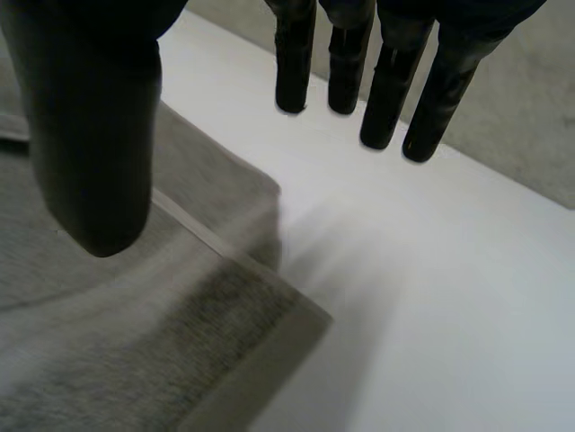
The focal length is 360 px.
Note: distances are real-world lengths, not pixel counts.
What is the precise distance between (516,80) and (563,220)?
21.1 centimetres

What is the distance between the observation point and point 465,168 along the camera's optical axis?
53.3 cm

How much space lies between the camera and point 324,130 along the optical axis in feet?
1.62

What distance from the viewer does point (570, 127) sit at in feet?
1.64

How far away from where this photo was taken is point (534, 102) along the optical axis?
0.51 metres

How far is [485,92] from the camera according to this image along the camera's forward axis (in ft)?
1.77

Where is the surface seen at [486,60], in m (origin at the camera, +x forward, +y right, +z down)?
(0.522, 0.301, -0.227)

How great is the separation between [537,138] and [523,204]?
0.11 meters

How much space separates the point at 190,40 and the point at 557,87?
58.4 cm

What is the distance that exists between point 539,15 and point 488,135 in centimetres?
16.7

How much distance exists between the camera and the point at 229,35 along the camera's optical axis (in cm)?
72.2

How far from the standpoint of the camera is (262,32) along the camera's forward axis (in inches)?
27.84

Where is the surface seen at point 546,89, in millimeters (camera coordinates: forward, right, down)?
(497, 372, -175)

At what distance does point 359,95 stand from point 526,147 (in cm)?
27.7

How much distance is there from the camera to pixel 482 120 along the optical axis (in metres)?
0.55

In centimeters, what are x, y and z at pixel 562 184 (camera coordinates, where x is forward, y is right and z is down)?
(52.9, 42.1, -4.4)

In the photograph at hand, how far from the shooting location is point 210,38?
26.52 inches
